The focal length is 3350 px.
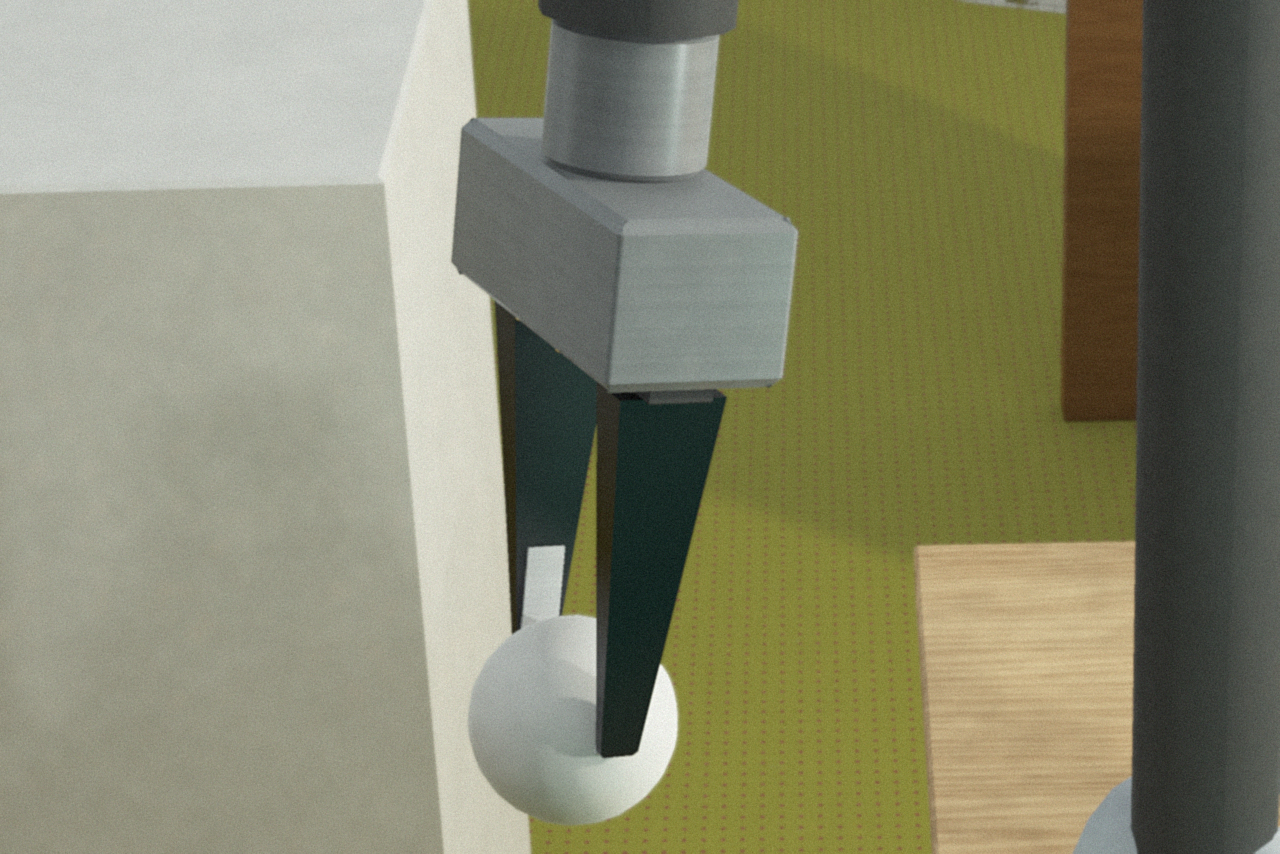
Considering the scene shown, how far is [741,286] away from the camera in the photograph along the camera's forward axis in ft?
3.167

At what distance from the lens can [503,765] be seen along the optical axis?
104.4 centimetres

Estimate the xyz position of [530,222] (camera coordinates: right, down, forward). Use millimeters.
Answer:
(-33, -61, 1007)

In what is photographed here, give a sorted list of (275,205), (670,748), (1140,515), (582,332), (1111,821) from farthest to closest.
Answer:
(275,205), (1111,821), (1140,515), (670,748), (582,332)

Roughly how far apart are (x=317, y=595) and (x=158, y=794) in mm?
192

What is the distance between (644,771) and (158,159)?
3.513 feet

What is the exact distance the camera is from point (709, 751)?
9.945 ft

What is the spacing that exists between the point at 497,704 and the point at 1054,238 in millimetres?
2987

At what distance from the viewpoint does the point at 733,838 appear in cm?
290.9

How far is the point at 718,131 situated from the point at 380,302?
229.5 centimetres

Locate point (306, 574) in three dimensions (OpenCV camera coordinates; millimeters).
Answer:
(-212, 94, 2133)

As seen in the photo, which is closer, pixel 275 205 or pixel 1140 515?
pixel 1140 515

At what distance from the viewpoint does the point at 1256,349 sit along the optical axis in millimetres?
1233

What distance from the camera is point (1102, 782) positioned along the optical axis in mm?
1638

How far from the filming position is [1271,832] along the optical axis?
1.350 meters

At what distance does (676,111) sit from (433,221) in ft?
4.174

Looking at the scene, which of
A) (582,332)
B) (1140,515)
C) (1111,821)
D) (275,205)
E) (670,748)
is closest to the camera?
(582,332)

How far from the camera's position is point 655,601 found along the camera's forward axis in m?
1.013

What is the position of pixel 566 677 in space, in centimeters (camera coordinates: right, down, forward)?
(-2.3, 7.8, 103.8)

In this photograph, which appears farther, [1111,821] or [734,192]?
[1111,821]

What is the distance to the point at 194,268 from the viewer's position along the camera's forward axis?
203.4 cm

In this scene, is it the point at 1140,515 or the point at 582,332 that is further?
the point at 1140,515

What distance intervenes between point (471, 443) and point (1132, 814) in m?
1.146
